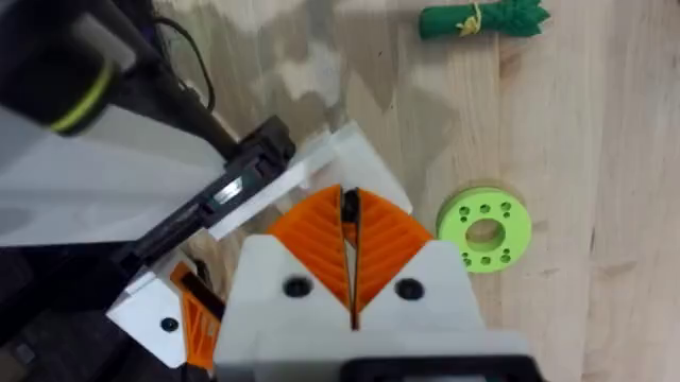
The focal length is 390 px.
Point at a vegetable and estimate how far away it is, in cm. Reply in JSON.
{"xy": [483, 20], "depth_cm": 30.9}
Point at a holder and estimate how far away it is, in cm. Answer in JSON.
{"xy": [247, 171], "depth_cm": 17.7}
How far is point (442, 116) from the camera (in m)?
0.36
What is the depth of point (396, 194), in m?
0.20
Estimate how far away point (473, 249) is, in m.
0.38
